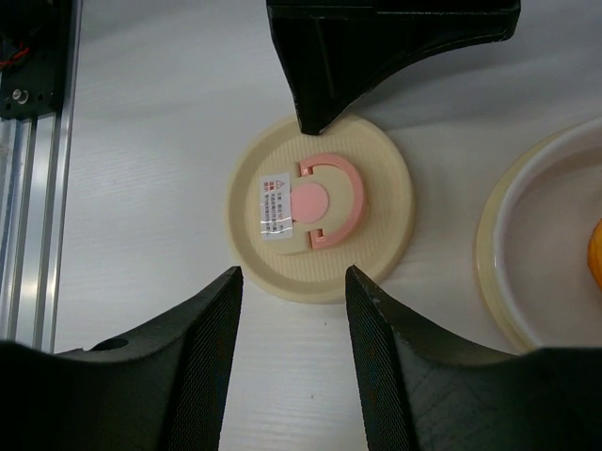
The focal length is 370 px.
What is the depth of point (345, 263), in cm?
20.2
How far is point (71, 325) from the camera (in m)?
0.279
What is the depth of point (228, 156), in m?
0.257
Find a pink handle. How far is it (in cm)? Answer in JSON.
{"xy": [321, 241], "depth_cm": 20.4}
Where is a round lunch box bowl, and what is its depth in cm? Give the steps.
Pixel: (302, 268)
Endpoints: (227, 209), (414, 209)
Apparent size = 414 − 227 = 187 px
Real size ≈ 11.1 cm
Depth = focal length × real size ÷ apparent size = 370 × 11.1 ÷ 187 = 22.0 cm
